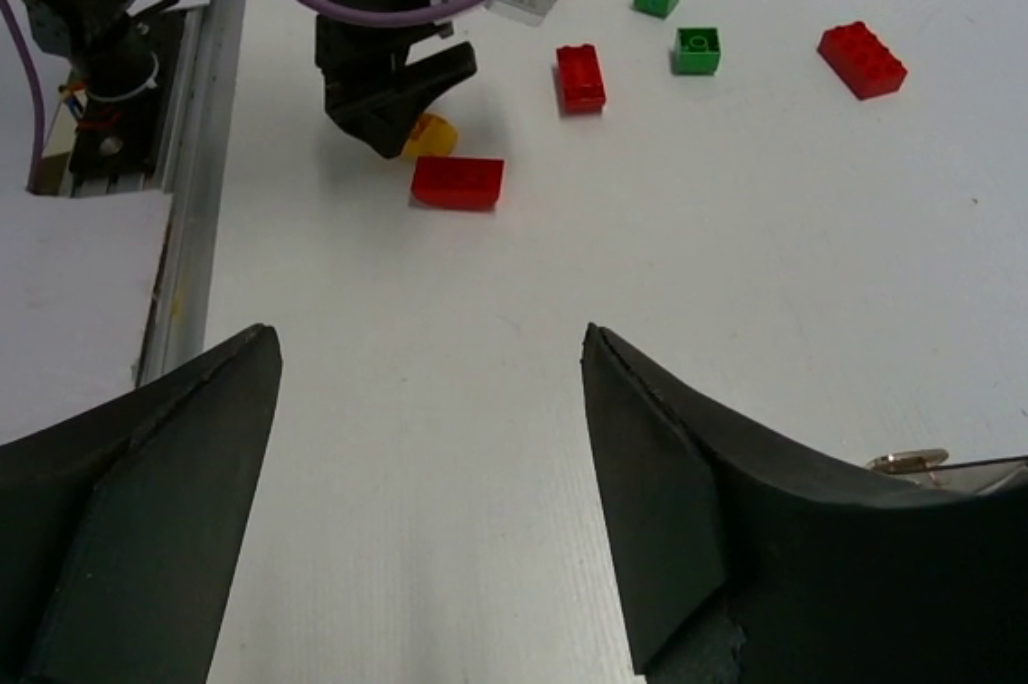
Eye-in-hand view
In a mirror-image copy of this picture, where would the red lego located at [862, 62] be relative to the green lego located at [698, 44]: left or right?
left
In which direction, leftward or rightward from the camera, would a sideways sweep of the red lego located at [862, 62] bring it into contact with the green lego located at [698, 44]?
leftward
